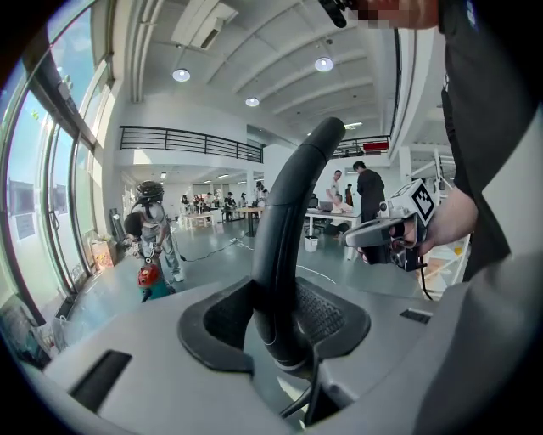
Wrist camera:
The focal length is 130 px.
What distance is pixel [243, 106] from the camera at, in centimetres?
around 520.0 centimetres
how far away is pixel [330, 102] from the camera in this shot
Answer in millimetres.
around 5005 millimetres
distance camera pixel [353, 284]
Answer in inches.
around 53.9 inches
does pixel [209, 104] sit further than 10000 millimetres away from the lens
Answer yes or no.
no
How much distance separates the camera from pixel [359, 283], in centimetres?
around 135.9 centimetres
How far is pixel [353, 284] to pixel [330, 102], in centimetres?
around 789.6 centimetres
